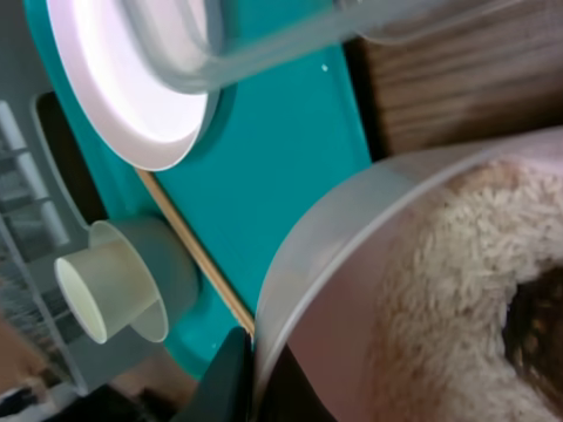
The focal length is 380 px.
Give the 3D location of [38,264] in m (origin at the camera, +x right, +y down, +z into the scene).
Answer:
(-0.243, 0.053, 0.362)

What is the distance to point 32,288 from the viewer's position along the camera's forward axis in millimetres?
359

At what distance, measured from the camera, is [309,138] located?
203mm

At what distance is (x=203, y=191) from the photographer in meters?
0.283

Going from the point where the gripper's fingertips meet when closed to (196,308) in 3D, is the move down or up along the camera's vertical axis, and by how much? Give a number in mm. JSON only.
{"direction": "down", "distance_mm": 61}

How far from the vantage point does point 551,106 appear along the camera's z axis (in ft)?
0.446

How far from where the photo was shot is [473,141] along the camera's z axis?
156 mm

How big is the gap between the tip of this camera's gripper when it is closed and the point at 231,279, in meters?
0.213

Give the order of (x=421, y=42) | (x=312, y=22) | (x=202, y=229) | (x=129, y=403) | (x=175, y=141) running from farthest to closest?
1. (x=129, y=403)
2. (x=202, y=229)
3. (x=175, y=141)
4. (x=312, y=22)
5. (x=421, y=42)

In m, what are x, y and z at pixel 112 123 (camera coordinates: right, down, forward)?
(-0.140, -0.072, 0.304)

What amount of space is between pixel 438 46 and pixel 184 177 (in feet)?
0.656

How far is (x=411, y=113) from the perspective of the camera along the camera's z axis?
0.548 feet

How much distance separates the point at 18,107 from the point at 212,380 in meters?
0.399

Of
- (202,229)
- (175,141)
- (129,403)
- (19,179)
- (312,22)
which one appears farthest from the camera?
(129,403)

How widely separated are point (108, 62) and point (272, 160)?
0.558 feet

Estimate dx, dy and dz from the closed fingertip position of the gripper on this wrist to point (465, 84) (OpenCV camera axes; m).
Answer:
(0.077, -0.083, 0.055)

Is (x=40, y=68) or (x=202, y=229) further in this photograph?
(x=40, y=68)

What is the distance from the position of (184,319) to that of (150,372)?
0.709ft

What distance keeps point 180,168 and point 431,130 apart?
19.0 cm

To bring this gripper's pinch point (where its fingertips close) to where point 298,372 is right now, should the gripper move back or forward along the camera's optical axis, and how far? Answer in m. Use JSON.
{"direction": "back", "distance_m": 0.024}

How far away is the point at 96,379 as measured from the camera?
0.396 metres

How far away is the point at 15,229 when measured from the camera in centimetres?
35.0

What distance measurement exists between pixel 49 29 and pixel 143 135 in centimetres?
15.6

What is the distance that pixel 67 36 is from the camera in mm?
289

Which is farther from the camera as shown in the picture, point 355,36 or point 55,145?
point 55,145

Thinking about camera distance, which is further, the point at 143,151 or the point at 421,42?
the point at 143,151

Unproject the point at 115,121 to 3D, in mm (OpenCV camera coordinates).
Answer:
(-136, -74, 303)
